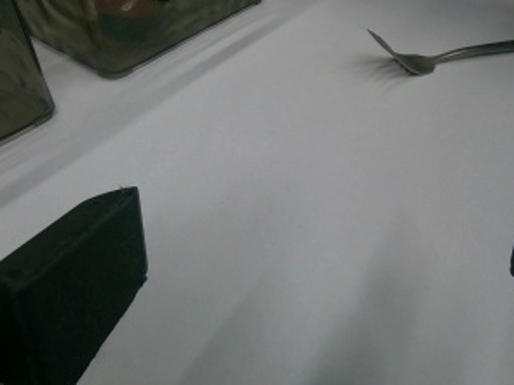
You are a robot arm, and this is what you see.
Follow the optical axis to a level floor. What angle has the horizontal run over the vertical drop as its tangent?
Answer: ~39°
